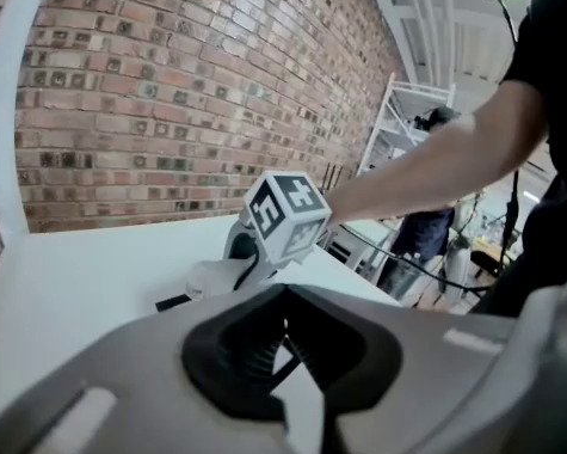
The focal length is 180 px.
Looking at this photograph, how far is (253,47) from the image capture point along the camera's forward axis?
52.8 centimetres

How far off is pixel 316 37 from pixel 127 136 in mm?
1120

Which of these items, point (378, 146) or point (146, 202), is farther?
point (378, 146)

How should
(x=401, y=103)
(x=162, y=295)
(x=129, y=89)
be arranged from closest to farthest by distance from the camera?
(x=162, y=295)
(x=129, y=89)
(x=401, y=103)

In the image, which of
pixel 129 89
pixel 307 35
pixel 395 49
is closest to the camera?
pixel 129 89

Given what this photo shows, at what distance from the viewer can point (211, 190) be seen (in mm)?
790

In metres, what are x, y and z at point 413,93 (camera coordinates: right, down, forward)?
(1.634, -1.545, 1.556)

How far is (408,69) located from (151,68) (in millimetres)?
3330

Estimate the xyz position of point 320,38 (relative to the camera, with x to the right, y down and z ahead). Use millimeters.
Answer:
(241, -1097, 709)

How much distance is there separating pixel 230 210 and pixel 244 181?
178 millimetres

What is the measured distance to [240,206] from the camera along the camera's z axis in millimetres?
981

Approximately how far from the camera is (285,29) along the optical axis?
55.7 centimetres

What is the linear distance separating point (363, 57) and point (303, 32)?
2.742 ft

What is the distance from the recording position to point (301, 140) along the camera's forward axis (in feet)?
3.50

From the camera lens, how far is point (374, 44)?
1072 mm

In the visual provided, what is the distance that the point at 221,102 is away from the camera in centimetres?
59.2

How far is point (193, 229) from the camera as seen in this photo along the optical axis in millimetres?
465

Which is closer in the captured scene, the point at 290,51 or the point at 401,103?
the point at 290,51

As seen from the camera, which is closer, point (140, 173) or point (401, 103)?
point (140, 173)

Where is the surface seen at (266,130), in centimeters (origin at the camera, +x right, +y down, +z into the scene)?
(-8.4, -49.3, 83.6)

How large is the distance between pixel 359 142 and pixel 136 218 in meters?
2.01

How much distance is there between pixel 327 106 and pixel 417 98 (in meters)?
1.65

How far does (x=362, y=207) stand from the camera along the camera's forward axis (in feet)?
0.74
